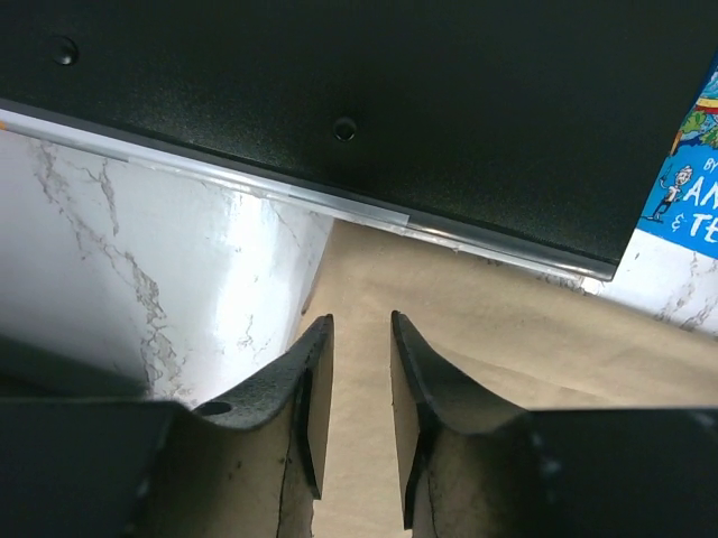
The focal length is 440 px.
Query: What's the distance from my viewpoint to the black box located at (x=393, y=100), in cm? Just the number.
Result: 14.4
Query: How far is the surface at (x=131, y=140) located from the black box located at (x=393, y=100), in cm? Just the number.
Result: 8.5
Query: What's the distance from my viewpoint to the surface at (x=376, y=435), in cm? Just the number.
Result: 23.8
